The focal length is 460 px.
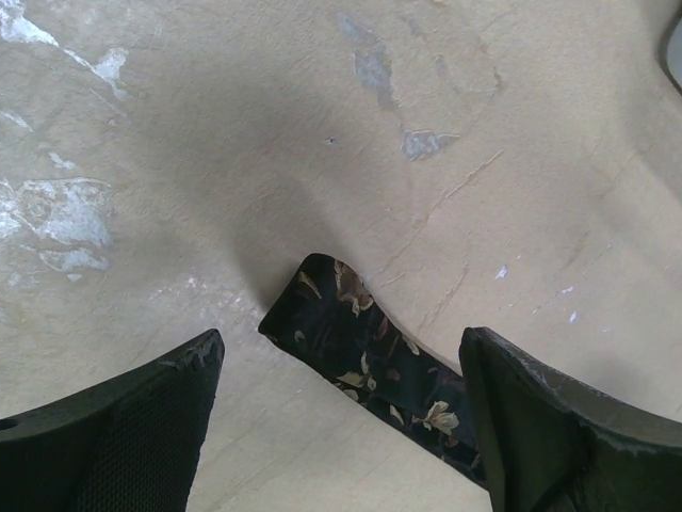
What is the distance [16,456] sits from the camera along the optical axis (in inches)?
2.54

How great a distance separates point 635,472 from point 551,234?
7.96 inches

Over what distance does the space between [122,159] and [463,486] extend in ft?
0.889

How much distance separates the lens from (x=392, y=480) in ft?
0.866

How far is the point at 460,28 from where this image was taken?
185 mm

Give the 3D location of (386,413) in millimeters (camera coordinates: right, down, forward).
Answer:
(24, 82, 237)

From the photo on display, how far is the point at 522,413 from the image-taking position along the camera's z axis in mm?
102

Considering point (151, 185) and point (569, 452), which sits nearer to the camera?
point (569, 452)

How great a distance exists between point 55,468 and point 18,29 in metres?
0.131

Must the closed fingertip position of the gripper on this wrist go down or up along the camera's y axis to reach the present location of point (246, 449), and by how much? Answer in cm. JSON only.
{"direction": "down", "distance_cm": 6.6}

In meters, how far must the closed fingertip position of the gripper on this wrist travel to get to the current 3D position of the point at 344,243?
0.061

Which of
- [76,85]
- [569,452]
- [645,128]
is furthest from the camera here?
[645,128]

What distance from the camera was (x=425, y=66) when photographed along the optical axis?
0.186 m

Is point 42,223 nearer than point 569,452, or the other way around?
point 569,452

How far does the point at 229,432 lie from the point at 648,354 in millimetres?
292

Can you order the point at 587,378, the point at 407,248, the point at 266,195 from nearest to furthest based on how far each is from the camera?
the point at 266,195, the point at 407,248, the point at 587,378

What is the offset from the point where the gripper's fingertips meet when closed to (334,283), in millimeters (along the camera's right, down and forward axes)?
(-6, -15, 53)

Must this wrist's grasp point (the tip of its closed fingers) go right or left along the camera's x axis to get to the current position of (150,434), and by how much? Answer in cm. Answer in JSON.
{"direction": "left", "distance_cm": 4.4}

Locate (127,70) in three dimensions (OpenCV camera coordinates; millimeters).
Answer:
(-69, -60, 153)

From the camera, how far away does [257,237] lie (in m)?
0.187

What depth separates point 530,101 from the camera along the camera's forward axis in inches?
8.19

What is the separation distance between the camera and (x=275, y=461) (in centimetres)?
22.9

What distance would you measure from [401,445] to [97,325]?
0.169 meters

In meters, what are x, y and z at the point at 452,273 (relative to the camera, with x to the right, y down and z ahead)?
(0.056, 0.009, 0.226)

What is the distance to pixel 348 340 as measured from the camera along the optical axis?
0.213m

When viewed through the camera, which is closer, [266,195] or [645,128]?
[266,195]

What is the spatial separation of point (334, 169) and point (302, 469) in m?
0.155
